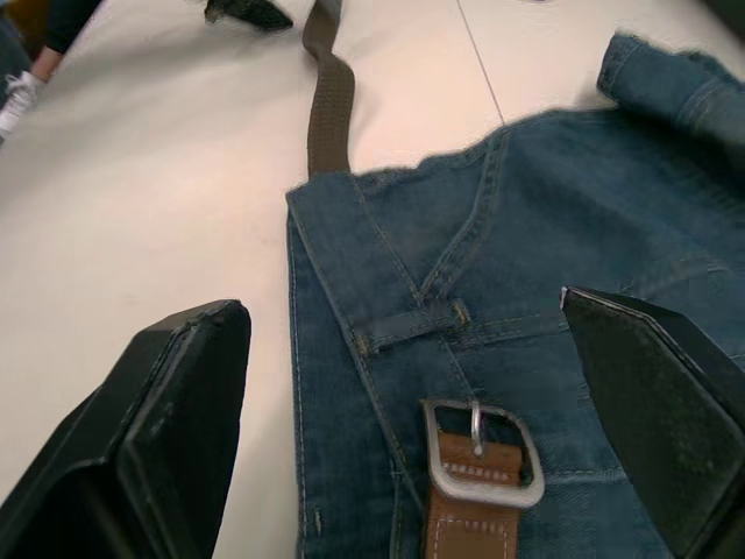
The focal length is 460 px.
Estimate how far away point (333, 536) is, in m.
0.159
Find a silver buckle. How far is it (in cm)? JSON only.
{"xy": [501, 495], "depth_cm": 14.6}
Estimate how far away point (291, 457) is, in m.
0.187
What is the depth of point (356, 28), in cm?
42.5
